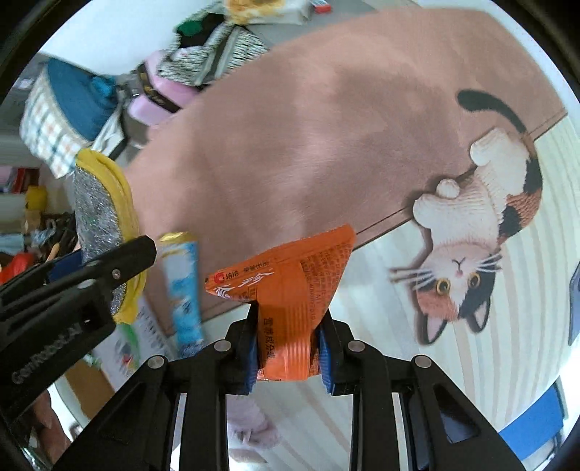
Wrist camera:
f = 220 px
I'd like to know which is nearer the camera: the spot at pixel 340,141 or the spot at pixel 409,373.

spot at pixel 409,373

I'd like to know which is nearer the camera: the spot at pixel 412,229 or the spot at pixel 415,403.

spot at pixel 415,403

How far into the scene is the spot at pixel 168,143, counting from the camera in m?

0.204

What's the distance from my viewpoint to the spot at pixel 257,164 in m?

0.184

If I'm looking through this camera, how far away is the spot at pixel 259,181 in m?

0.185

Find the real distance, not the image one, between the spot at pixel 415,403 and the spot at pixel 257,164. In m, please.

0.192

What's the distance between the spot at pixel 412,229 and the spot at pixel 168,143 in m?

0.259

